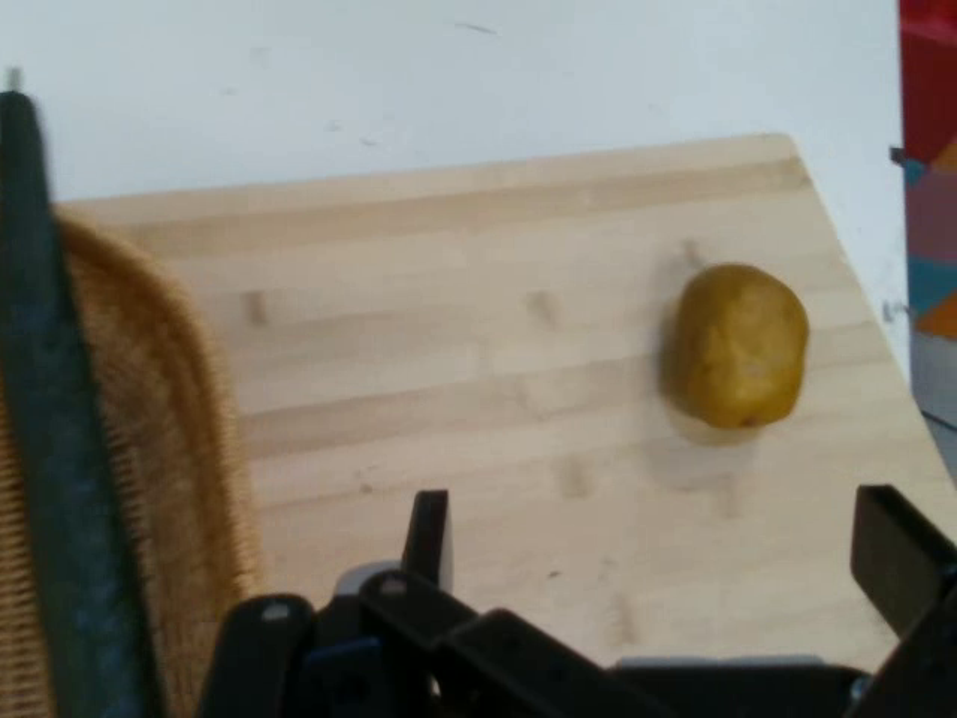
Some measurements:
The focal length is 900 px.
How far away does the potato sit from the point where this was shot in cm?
about 44.0 cm

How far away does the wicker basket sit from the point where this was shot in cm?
about 40.6 cm

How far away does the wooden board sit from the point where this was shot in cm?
about 47.7 cm

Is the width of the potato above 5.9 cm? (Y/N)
Y

